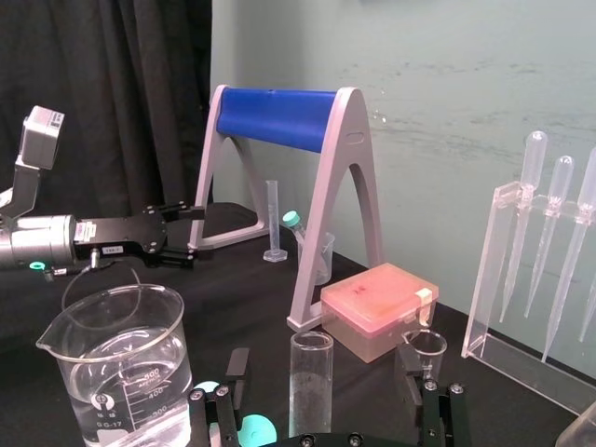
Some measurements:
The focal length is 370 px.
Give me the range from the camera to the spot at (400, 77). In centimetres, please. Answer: 76.0cm
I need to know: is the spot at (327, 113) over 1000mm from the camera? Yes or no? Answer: no
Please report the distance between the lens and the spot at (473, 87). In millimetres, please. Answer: 650mm
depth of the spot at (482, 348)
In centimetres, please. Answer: 40.3cm
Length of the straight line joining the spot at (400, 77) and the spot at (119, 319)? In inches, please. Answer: 27.6in
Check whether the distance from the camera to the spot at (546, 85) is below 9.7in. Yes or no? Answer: no
